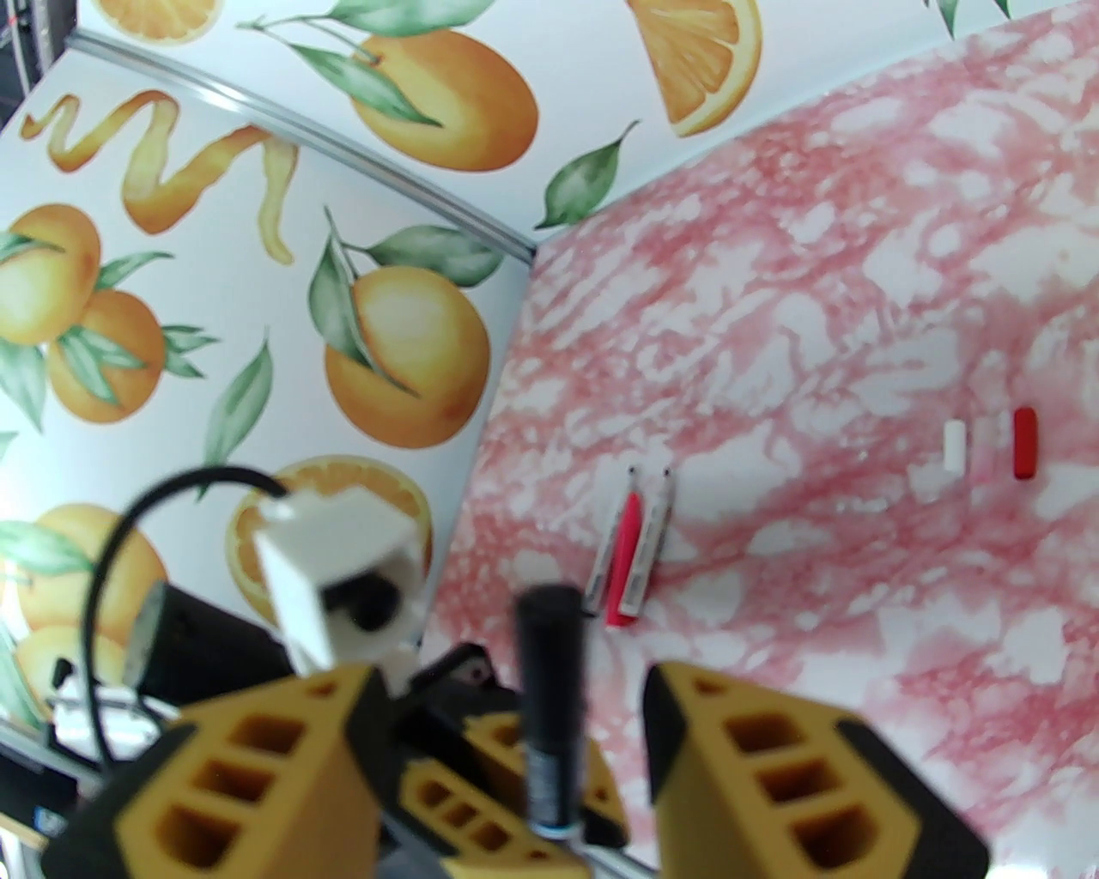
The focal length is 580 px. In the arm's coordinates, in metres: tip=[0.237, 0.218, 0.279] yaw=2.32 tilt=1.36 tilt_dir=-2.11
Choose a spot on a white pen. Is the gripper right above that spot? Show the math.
White pen: pixel (648, 554)
Where the gripper would land: (930, 706)
Offset right in the image ≈ -0.180 m
Offset up in the image ≈ 0.192 m
Image right, in the arm's axes = (cos(yaw), sin(yaw)) = (cos(2.32), sin(2.32)) = (-0.681, 0.732)
Image up, in the arm's axes = (-sin(yaw), cos(yaw)) = (-0.732, -0.681)
Move = offset right × image right + offset up × image up = -0.180 × (-0.681, 0.732) + 0.192 × (-0.732, -0.681) = (-0.018, -0.263) m
Target = tip + move = (0.237, 0.218) + (-0.018, -0.263) = (0.219, -0.045) m
Distance to move = √((-0.018)² + (-0.263)²) = 0.264 m
Lined up (within 0.02 m)? 0.264 ≥ 0.02, so no
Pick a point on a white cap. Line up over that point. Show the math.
White cap: pixel (953, 445)
Where the gripper would land: (930, 706)
Offset right in the image ≈ 0.069 m
Offset up in the image ≈ 0.131 m
Image right, in the arm's axes = (cos(yaw), sin(yaw)) = (cos(2.32), sin(2.32)) = (-0.681, 0.732)
Image up, in the arm's axes = (-sin(yaw), cos(yaw)) = (-0.732, -0.681)
Move = offset right × image right + offset up × image up = 0.069 × (-0.681, 0.732) + 0.131 × (-0.732, -0.681) = (-0.143, -0.039) m
Target = tip + move = (0.237, 0.218) + (-0.143, -0.039) = (0.094, 0.179) m
Distance to move = √((-0.143)² + (-0.039)²) = 0.148 m
Already lined up (within 0.02 m)? 0.148 ≥ 0.02, so no
